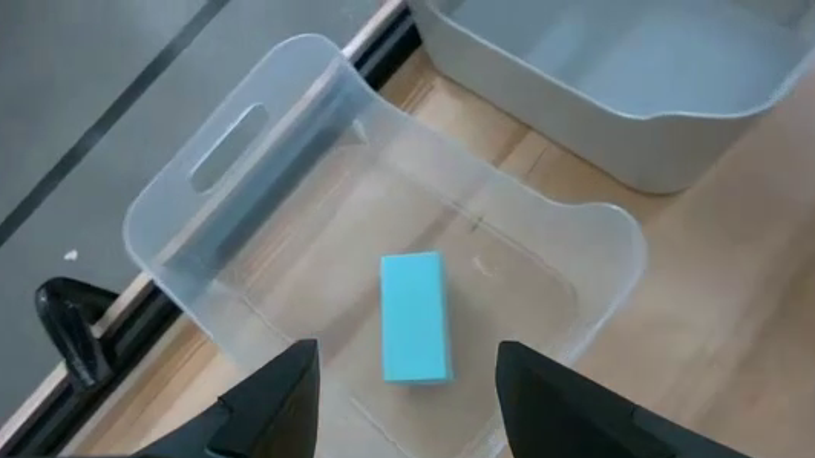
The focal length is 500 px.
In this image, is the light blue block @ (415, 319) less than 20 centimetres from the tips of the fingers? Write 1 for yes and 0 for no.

1

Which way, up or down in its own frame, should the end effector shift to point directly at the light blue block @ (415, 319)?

down

